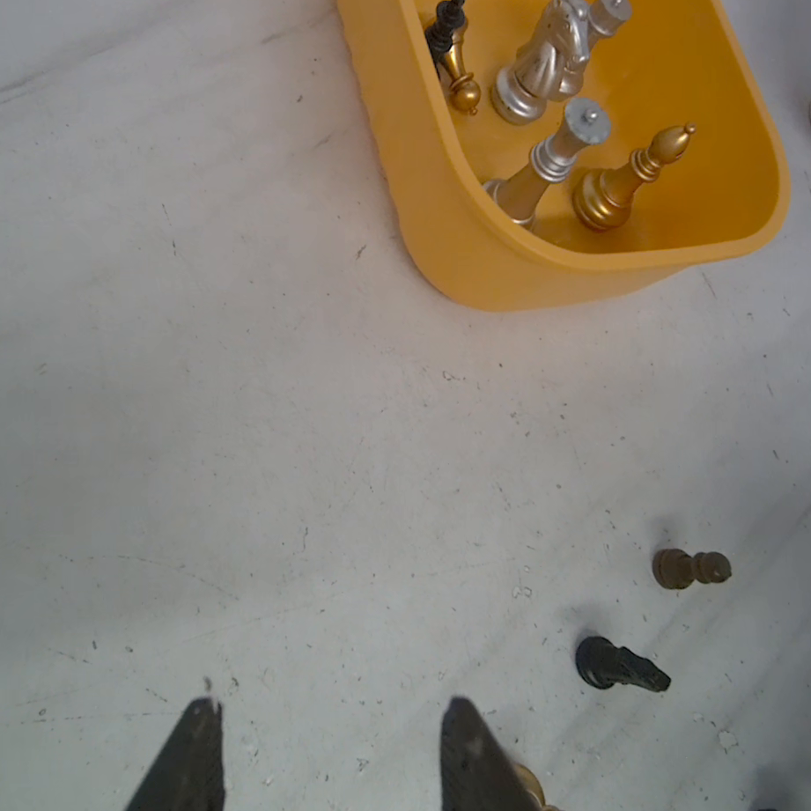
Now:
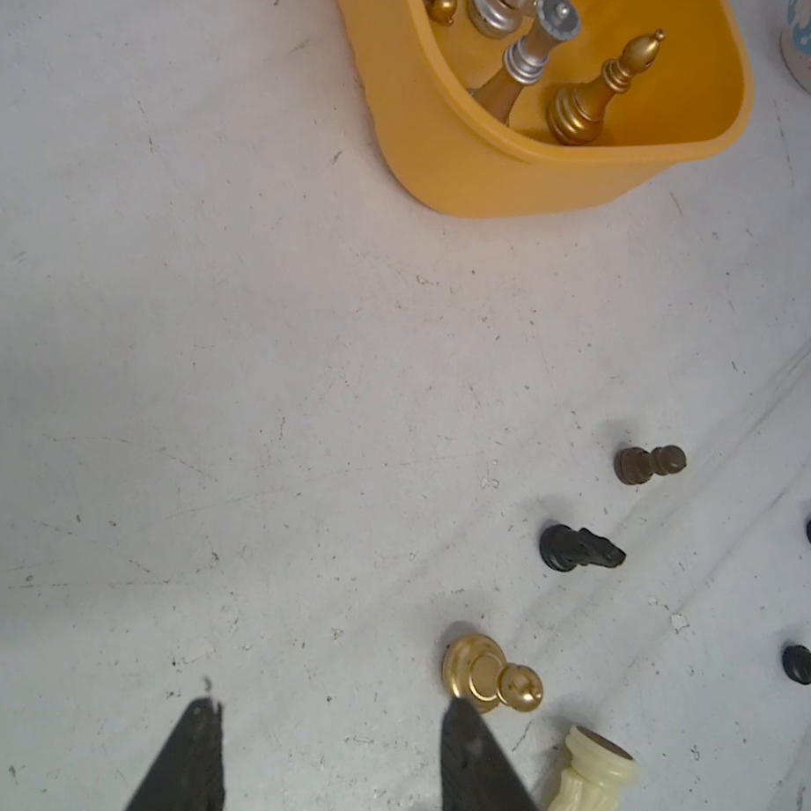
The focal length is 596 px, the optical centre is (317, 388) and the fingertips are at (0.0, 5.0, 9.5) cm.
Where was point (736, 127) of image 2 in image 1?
[771, 225]
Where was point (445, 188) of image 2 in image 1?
[470, 283]
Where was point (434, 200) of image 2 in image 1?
[459, 293]
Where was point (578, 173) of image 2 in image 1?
[602, 275]
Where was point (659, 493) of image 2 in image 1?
[701, 597]
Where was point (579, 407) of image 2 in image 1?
[614, 505]
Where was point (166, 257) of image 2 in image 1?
[188, 363]
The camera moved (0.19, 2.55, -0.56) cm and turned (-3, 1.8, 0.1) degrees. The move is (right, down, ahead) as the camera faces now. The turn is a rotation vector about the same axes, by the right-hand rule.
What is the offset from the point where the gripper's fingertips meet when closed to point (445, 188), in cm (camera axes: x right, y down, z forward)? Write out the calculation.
In image 1: (470, 283)
Lens distortion: small, but non-square pixels can throw off triangulation
Depth by eye ≈ 23.8 cm
Right of the camera ≈ 5.1 cm
Down from the camera ≈ -7.5 cm
From the fingertips = (right, down, depth) - fingertips = (5.1, -7.5, 23.8) - (0.0, 5.0, 9.5) = (5.1, -12.5, 14.3) cm
Between the fingers? no
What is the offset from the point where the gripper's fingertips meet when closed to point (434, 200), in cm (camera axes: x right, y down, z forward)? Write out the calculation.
In image 1: (459, 293)
Lens distortion: small, but non-square pixels can throw off triangulation
Depth by eye ≈ 24.7 cm
Right of the camera ≈ 4.9 cm
Down from the camera ≈ -7.3 cm
From the fingertips = (right, down, depth) - fingertips = (4.9, -7.3, 24.7) - (0.0, 5.0, 9.5) = (4.9, -12.3, 15.2) cm
Between the fingers? no
